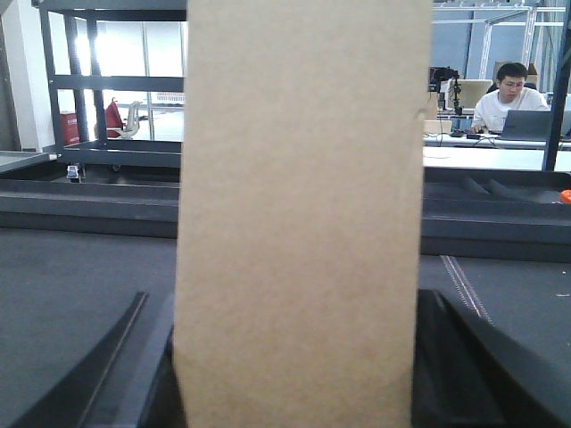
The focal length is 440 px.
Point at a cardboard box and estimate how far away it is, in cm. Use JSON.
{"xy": [299, 224], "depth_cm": 9.1}
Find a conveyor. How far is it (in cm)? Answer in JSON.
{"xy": [72, 268], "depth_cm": 85.2}
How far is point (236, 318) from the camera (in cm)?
9.1
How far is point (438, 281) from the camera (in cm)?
80.7
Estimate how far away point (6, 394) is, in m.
0.516
